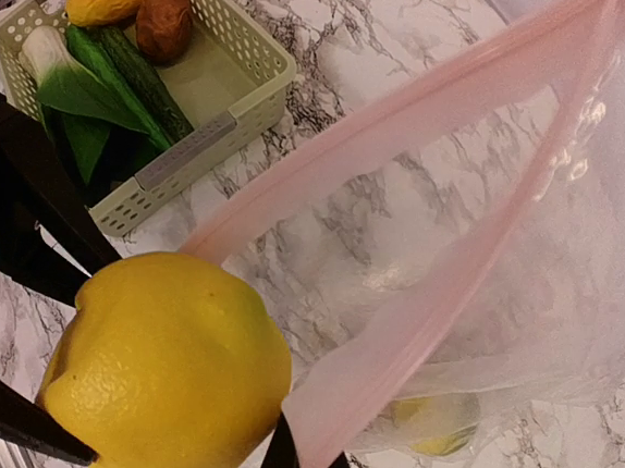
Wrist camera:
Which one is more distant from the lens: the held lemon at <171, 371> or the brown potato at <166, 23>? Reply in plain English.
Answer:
The brown potato, I'd say.
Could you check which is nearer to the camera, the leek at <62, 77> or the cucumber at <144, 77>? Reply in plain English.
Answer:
The leek, it seems.
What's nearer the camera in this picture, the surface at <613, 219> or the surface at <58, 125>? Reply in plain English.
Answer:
I'd say the surface at <58, 125>.
